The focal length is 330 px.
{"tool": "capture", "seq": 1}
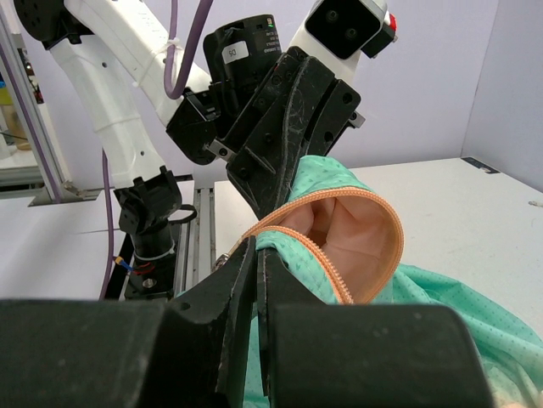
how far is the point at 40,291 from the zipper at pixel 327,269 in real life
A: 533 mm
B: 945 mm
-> A: 533 mm
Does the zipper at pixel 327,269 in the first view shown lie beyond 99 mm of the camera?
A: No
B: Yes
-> B: Yes
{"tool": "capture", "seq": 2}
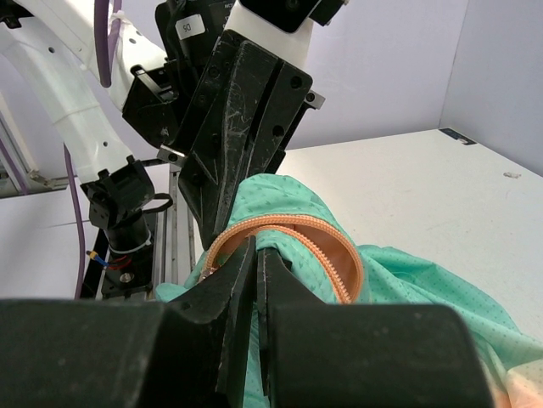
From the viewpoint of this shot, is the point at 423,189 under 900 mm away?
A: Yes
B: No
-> A: Yes
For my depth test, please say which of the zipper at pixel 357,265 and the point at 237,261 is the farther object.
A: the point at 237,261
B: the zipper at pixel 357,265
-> B: the zipper at pixel 357,265
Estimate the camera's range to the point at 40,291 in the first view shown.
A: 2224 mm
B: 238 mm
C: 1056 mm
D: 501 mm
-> D: 501 mm
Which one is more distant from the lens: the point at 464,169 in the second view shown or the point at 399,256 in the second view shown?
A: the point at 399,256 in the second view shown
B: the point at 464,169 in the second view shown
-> B: the point at 464,169 in the second view shown
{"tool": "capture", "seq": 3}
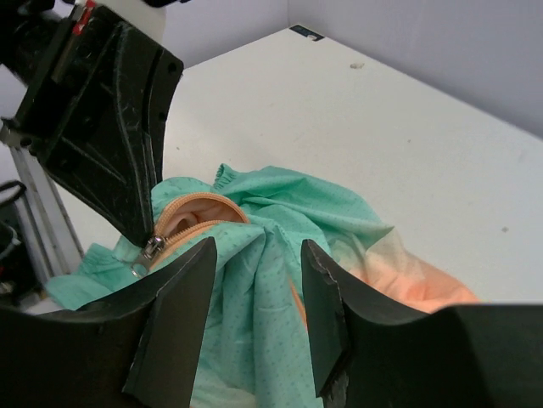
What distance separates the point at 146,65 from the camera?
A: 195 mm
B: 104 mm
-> A: 195 mm
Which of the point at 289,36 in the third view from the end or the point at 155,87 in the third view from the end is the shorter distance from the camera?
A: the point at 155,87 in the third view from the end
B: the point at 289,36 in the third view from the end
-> A: the point at 155,87 in the third view from the end
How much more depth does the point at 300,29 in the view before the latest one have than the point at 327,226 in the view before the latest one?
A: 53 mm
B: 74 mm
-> A: 53 mm
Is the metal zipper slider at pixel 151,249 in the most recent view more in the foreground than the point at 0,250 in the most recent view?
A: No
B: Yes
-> B: Yes
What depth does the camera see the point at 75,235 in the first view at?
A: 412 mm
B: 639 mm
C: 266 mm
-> B: 639 mm
